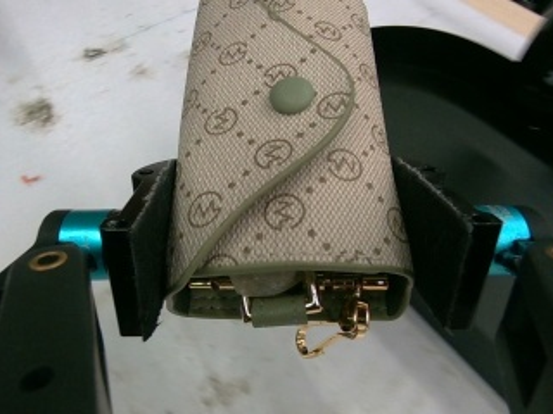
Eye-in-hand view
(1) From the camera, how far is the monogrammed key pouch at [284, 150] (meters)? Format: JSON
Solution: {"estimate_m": 0.092}
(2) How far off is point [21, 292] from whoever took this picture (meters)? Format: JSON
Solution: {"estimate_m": 0.059}
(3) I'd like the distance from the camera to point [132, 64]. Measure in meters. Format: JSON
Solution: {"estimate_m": 0.269}
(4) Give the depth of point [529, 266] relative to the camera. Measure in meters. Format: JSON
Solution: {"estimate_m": 0.074}
